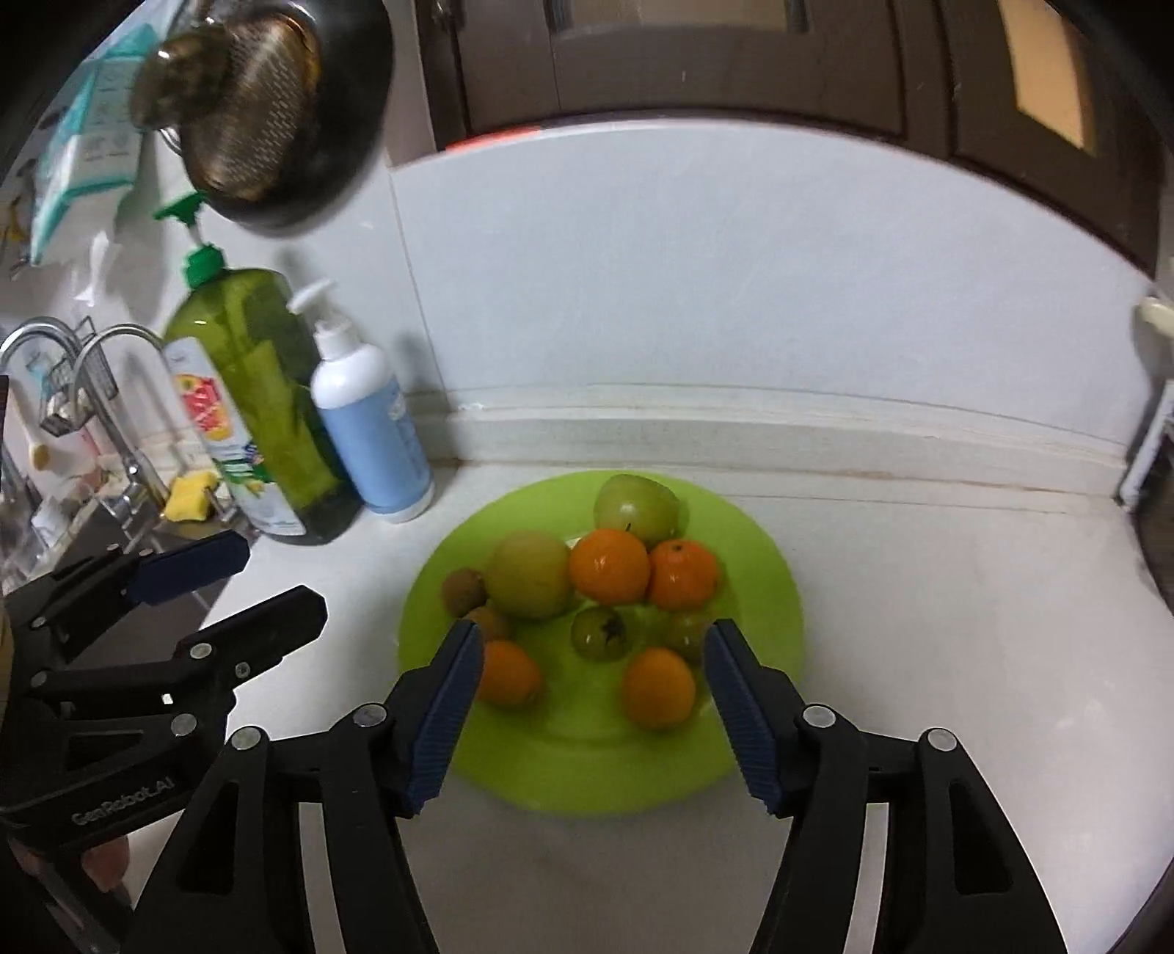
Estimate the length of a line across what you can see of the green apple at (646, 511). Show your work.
Real size ≈ 5.1 cm
Endpoints: (598, 493), (681, 525)
Apparent size = √((681 - 598)² + (525 - 493)²) = 89 px
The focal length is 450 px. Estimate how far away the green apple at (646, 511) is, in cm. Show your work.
Depth = focal length · real size / apparent size = 450 · 5.1 / 89 = 25.8 cm
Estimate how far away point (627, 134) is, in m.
0.199
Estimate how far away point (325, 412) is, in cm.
25.8
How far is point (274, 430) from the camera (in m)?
0.253
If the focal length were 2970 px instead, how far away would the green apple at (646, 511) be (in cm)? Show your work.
Depth = focal length · real size / apparent size = 2970 · 5.1 / 89 = 170.2 cm
